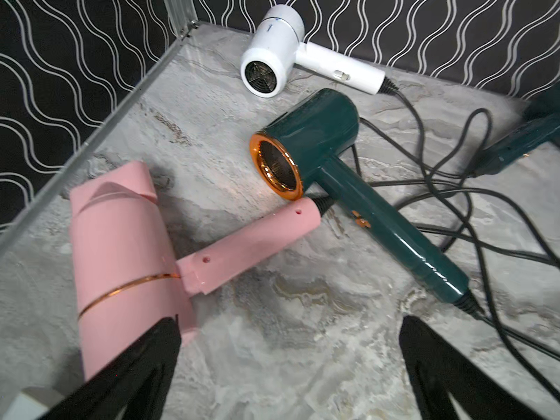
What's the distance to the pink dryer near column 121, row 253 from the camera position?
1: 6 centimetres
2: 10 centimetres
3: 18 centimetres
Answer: 3
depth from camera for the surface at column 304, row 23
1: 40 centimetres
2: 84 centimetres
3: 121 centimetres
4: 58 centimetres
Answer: 1
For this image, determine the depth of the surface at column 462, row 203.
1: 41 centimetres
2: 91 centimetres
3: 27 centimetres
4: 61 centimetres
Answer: 3
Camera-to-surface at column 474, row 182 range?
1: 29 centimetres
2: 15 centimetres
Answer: 1
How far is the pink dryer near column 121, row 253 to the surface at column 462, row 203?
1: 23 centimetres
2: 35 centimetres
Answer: 2
